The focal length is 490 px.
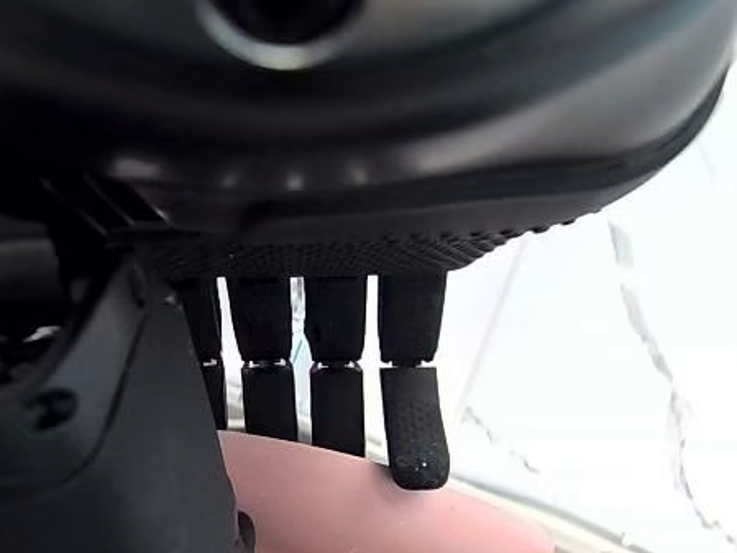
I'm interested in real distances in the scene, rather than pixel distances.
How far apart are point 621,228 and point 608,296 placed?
0.060m

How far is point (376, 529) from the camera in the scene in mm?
107

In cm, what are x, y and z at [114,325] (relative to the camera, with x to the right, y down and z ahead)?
(-2.8, 0.5, 5.1)

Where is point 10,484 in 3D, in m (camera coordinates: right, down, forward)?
(-0.034, 0.019, 0.041)

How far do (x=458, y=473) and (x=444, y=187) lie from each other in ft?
1.536

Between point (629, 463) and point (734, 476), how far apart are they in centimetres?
7.1

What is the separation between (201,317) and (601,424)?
42.6cm

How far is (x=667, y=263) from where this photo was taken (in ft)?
1.474

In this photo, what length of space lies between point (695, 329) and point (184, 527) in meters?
0.474

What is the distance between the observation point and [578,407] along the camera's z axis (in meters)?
0.451

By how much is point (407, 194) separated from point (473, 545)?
0.298 ft

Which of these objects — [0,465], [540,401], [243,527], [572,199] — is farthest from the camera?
[540,401]

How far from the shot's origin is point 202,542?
59mm

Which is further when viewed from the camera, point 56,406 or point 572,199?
point 572,199

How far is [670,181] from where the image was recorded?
46.0 cm

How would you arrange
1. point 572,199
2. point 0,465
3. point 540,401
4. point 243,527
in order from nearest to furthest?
point 0,465 < point 572,199 < point 243,527 < point 540,401

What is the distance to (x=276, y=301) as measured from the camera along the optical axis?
0.394 ft

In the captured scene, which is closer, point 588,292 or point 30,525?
point 30,525

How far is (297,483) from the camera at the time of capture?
0.106 metres

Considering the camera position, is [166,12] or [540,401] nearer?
[166,12]

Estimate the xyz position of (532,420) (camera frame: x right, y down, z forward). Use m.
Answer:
(0.151, 0.135, 0.462)

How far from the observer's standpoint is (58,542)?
1.75 inches

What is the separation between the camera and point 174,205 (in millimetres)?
56
